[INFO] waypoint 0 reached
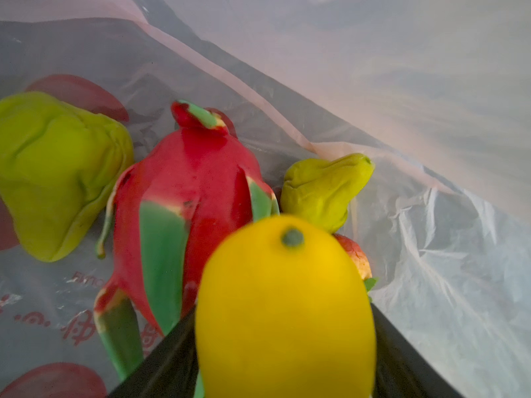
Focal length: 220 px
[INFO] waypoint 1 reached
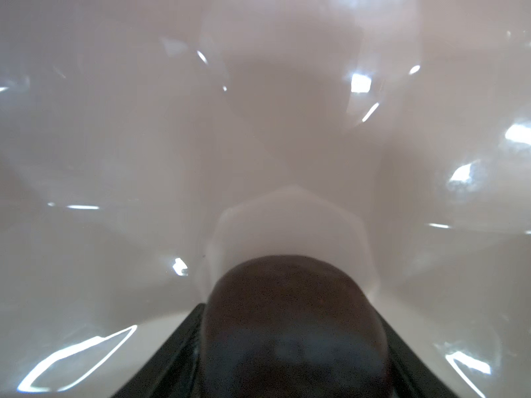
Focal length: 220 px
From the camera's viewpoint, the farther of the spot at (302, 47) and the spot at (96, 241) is the spot at (96, 241).
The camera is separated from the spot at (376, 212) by 8.1 centimeters.
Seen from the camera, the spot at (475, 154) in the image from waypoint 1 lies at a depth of 6.6 centimeters.
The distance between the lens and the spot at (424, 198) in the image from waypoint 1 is 7.5 centimeters.
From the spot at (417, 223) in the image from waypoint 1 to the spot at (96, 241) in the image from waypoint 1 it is 11.6 centimeters.
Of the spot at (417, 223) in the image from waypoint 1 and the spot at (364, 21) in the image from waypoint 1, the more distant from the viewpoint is the spot at (417, 223) in the image from waypoint 1.
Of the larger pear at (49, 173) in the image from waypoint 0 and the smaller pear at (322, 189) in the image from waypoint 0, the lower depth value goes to the larger pear.
